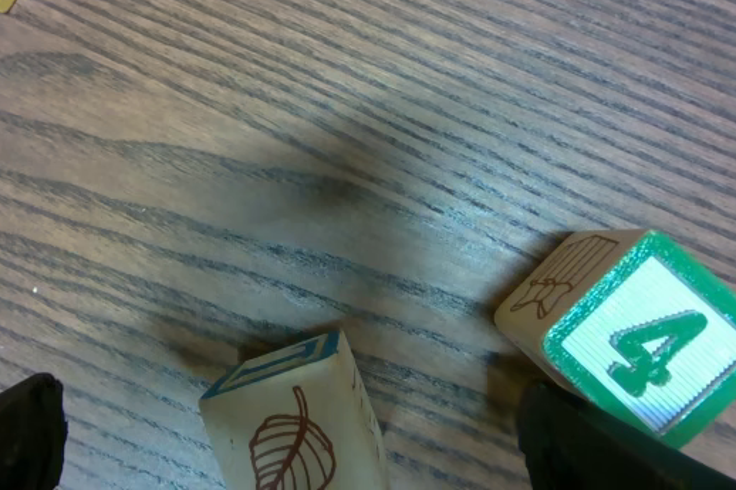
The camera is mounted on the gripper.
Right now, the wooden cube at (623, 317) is 6.2 centimeters from the gripper tips.
